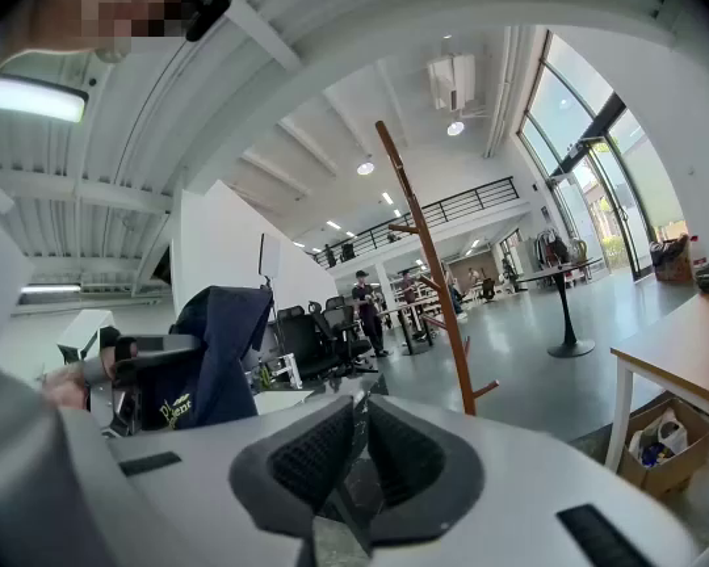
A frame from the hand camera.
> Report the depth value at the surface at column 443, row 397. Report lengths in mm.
1480 mm
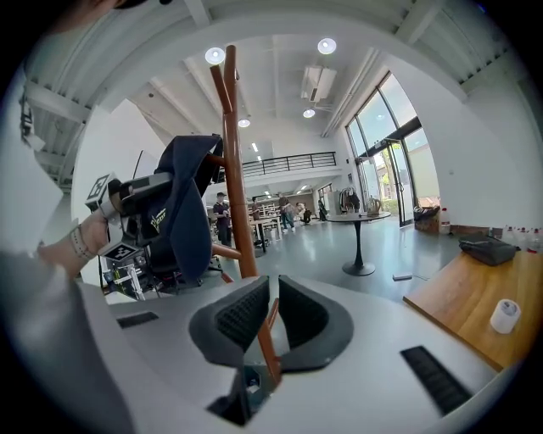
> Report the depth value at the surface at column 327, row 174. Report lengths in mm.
6106 mm
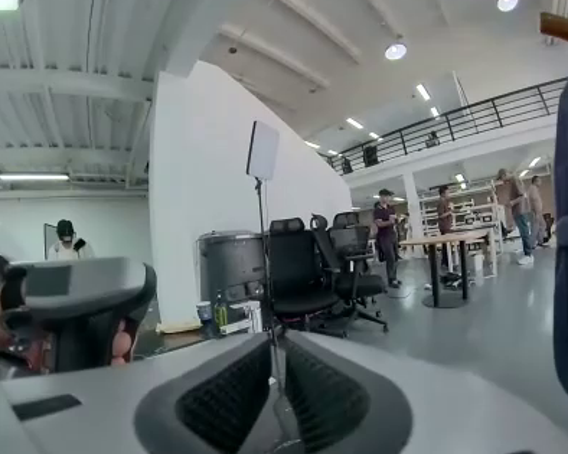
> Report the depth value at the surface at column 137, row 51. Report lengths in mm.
1418 mm
